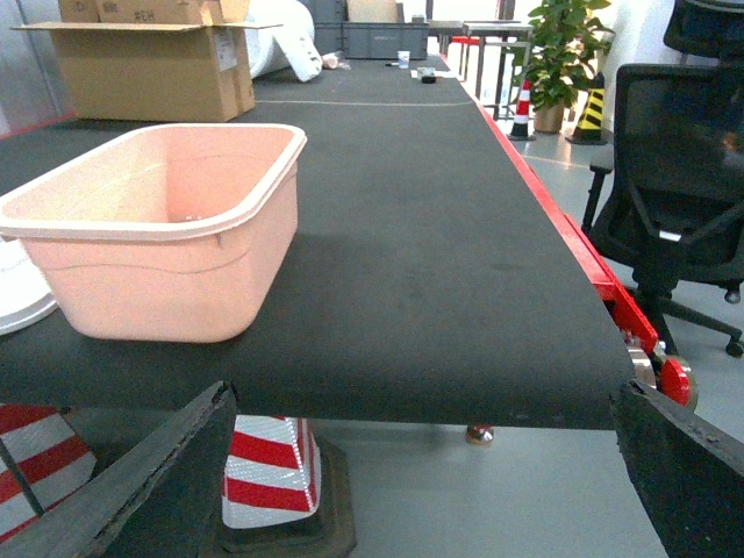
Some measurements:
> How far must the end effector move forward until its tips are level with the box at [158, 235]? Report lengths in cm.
26.3
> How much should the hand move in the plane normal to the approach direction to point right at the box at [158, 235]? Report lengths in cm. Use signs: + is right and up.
[-19.0, -7.9]
